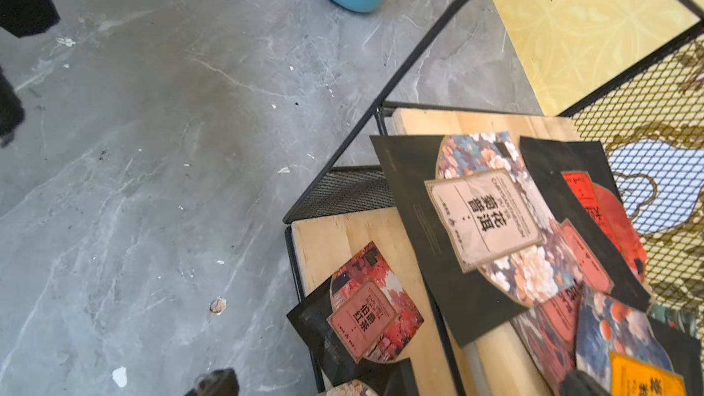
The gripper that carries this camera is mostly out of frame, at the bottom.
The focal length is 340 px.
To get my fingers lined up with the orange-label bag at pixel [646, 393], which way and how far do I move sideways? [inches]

Right 4.5 inches.

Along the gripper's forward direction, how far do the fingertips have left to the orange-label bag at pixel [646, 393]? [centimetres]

Around 3.8 centimetres.

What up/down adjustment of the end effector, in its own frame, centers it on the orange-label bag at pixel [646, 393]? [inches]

Down 2.1 inches.

